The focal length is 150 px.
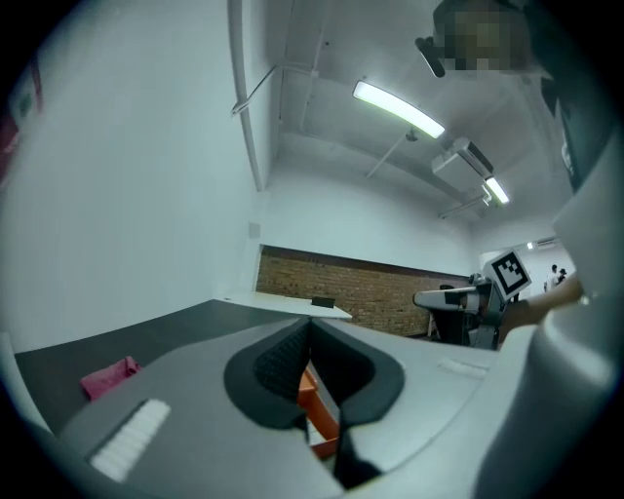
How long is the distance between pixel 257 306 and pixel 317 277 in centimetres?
106.7

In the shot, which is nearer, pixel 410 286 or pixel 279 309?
pixel 279 309

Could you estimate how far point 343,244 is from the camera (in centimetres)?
199.5

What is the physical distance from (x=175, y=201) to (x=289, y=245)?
1.43 m

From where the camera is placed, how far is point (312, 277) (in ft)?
6.51

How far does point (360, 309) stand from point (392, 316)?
2.092 ft

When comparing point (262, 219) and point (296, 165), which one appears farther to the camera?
point (296, 165)

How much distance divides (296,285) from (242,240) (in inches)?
35.83

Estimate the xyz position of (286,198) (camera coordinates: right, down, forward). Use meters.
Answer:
(-0.303, -0.685, 1.932)

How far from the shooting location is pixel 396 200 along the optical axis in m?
2.31

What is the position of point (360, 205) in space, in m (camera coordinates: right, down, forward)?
(0.789, -0.666, 2.134)

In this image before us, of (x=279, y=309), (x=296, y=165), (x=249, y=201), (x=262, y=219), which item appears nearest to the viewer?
(x=279, y=309)

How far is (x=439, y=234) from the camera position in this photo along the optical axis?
2.42 m

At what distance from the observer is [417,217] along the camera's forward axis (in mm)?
2353

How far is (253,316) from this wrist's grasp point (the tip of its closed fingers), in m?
0.86

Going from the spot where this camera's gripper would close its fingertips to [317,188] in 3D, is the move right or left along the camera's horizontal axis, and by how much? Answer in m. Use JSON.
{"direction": "right", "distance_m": 0.120}

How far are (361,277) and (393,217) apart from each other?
1134 mm

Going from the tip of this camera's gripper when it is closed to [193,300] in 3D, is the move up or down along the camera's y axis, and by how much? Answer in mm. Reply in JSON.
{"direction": "down", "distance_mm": 248}

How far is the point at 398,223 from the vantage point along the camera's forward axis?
222.9 cm

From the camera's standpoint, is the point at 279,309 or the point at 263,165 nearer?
the point at 279,309

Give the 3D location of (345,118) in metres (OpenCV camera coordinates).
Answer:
(0.480, -1.689, 1.509)

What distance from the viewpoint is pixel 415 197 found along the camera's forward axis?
96.09 inches

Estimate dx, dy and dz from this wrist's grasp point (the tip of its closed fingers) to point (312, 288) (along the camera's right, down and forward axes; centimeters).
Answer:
(4.6, 49.5, 184.8)

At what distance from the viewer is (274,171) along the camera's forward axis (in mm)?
1966

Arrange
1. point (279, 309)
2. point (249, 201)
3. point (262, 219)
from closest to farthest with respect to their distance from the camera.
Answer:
1. point (279, 309)
2. point (249, 201)
3. point (262, 219)

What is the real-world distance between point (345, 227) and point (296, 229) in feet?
2.26

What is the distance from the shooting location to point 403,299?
217.5 cm
